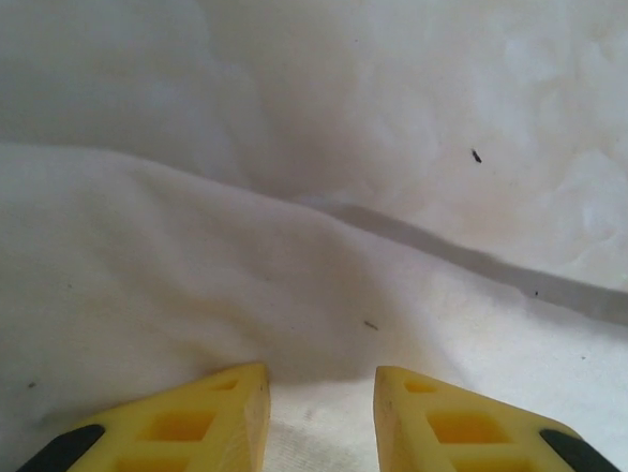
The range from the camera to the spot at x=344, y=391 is 10 cm.
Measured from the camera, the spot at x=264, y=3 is 8 cm away.
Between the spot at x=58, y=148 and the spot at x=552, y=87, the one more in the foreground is the spot at x=58, y=148.
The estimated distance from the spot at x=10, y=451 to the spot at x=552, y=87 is 15 cm.
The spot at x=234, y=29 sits 8 cm from the camera.
